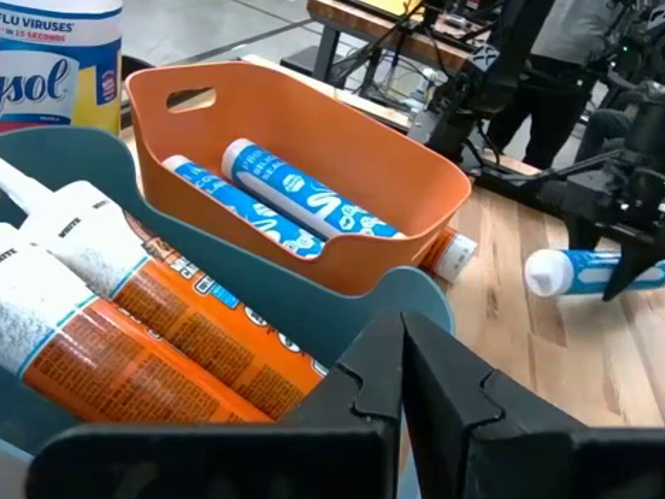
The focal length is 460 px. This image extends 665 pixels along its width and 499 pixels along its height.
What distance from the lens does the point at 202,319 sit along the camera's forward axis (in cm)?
24.5

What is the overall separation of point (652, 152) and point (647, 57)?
9.5 cm

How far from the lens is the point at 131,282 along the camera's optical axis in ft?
0.81

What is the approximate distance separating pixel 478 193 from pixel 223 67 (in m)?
0.43

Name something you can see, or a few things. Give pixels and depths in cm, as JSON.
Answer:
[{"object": "tube", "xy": [597, 271], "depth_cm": 47.2}]

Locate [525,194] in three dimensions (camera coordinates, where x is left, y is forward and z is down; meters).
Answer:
(-0.321, 0.741, -0.091)

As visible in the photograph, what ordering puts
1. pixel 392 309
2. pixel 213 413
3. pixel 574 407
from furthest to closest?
pixel 574 407 → pixel 392 309 → pixel 213 413

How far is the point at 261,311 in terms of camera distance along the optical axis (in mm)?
326

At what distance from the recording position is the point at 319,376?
0.26 meters

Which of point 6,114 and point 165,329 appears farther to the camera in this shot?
point 6,114

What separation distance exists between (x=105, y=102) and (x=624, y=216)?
0.48 m

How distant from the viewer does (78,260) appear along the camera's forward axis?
0.25 m

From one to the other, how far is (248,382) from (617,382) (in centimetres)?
39.9

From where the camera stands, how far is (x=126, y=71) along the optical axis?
23.31 inches

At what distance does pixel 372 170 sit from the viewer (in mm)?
496

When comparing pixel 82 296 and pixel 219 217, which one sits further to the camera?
pixel 219 217

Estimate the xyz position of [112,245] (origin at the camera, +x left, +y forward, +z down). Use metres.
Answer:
(0.115, 0.249, -0.002)

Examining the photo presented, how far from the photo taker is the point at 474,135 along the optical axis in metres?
0.81
